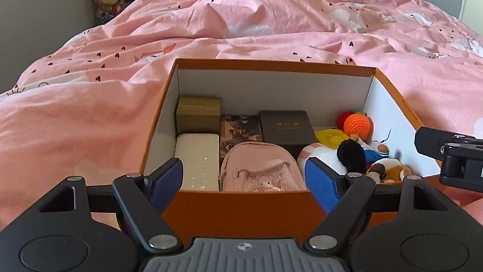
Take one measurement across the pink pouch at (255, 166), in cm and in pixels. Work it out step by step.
Actual size ≈ 8.1 cm
Opposite edges: (221, 166), (297, 166)
Size in the image = 297 - 221 = 76 px
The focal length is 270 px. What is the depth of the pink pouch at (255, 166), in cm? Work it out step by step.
Depth = focal length × actual size / size in the image = 270 × 8.1 / 76 = 28.8 cm
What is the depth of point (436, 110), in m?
0.342
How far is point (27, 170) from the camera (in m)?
0.172
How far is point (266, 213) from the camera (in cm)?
19.6
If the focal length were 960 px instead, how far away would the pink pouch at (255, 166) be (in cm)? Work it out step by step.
Depth = focal length × actual size / size in the image = 960 × 8.1 / 76 = 102.3 cm
